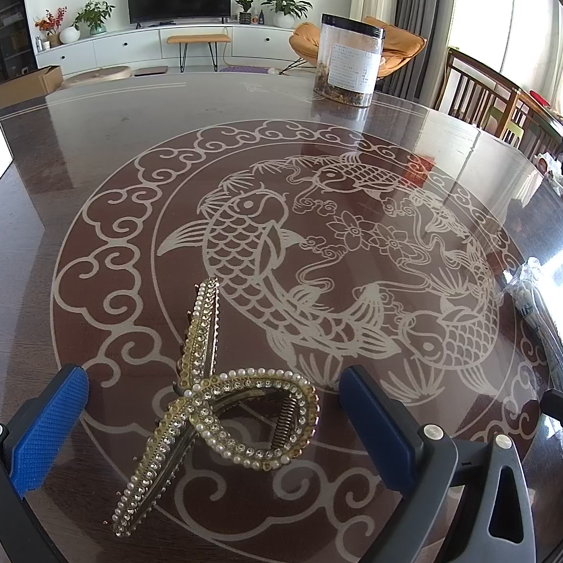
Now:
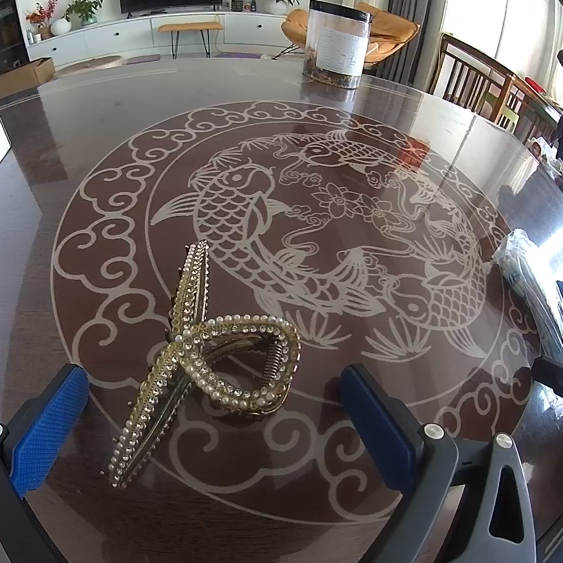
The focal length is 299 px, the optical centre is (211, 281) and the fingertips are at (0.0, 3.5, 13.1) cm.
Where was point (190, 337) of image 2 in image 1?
[200, 392]
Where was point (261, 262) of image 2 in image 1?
[274, 300]
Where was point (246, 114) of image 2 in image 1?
[257, 134]
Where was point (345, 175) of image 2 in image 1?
[359, 202]
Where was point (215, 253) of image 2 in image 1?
[226, 289]
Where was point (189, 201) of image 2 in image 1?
[198, 230]
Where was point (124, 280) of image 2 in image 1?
[128, 316]
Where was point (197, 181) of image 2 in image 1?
[207, 207]
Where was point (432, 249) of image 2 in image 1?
[447, 282]
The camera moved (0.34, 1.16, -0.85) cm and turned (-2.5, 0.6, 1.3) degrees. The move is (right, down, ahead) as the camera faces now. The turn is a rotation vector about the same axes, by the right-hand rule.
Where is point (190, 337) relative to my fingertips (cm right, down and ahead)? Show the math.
Match in image 1: (200, 392)
Lens distortion: too large to triangulate
Depth by eye ≈ 9.6 cm
Right of the camera = (x − centre x) × depth / focal length = (190 − 211) × 9.6 / 299 = -0.7 cm
Down from the camera = (y − centre y) × depth / focal length = (337 − 281) × 9.6 / 299 = 1.8 cm
From the fingertips = (right, down, depth) − fingertips = (-0.7, 1.8, 9.6) − (0.0, 3.5, 13.1) = (-0.7, -1.7, -3.5) cm
Is that point where the fingertips would close? no
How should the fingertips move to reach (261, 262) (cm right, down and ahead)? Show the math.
Match in image 1: (274, 300)
Lens distortion: small
Without the rotation = (274, 300) rotated by (2.5, -0.6, -1.3) degrees = (271, 286)
Shift in y = 286 − 262 = 24 px
Pixels from centre = 286 − 281 = 5 px
Depth = (focal length × move down − pixels from centre × move ahead) / shift = (299 × 1.16 − 5 × (-0.85)) / 24 = (346.84 − (-4.25)) / 24 = 351.09 / 24 = 14.6 cm
Right of the camera = (x − centre x) × depth / focal length = (261 − 211) × 14.6 / 299 = 2.4 cm
Down from the camera = (y − centre y) × depth / focal length = (262 − 281) × 14.6 / 299 = -0.9 cm
From the fingertips = (right, down, depth) − fingertips = (2.4, -0.9, 14.6) − (0.0, 3.5, 13.1) = (2.4, -4.4, 1.5) cm
Is that point where the fingertips would close? no
